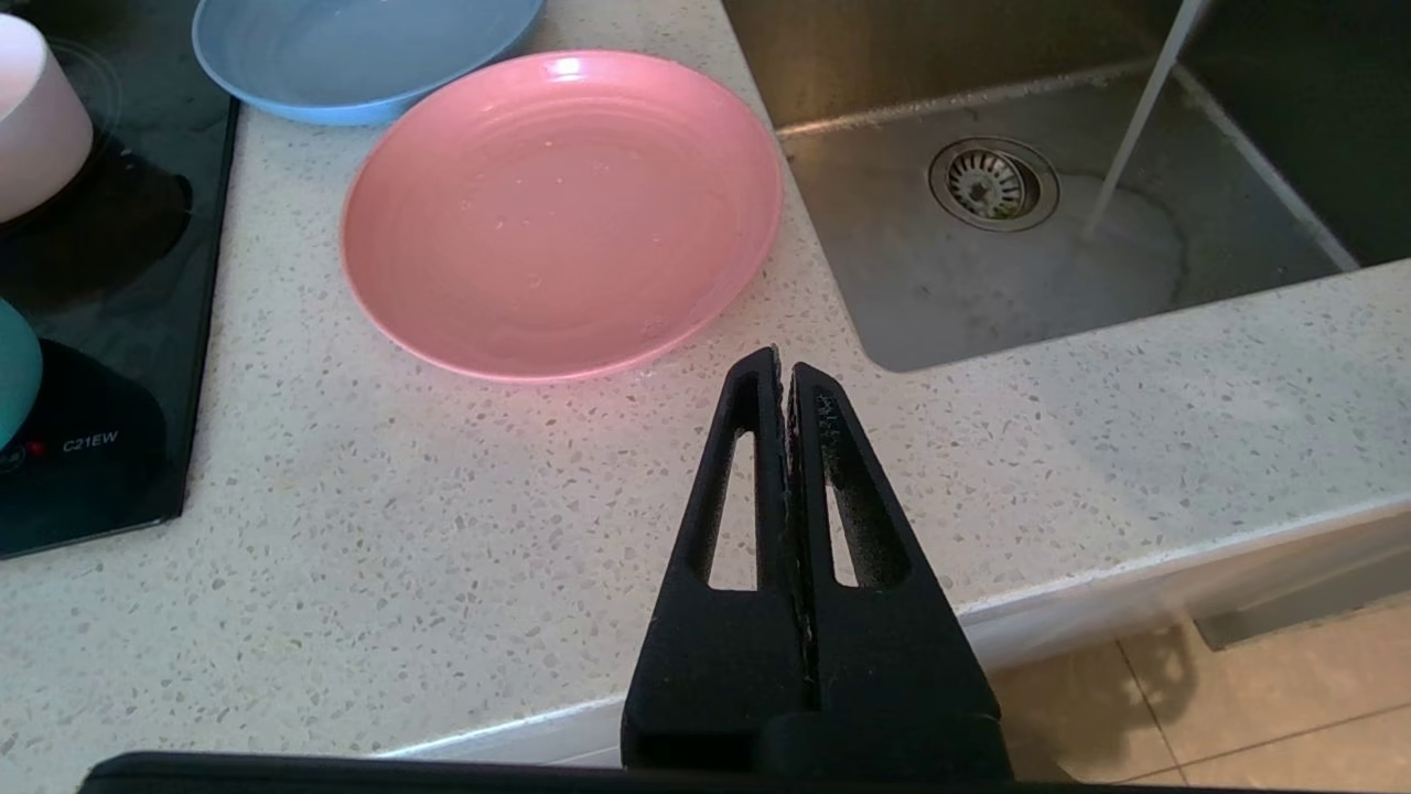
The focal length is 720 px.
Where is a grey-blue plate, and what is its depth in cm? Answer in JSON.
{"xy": [331, 62], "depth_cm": 44.0}
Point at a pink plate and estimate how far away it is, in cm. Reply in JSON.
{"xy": [566, 196], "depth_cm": 37.5}
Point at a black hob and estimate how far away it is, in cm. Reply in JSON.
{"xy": [110, 251], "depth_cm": 36.7}
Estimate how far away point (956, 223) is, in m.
0.615
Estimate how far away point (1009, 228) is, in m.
0.611
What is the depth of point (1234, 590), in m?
0.337
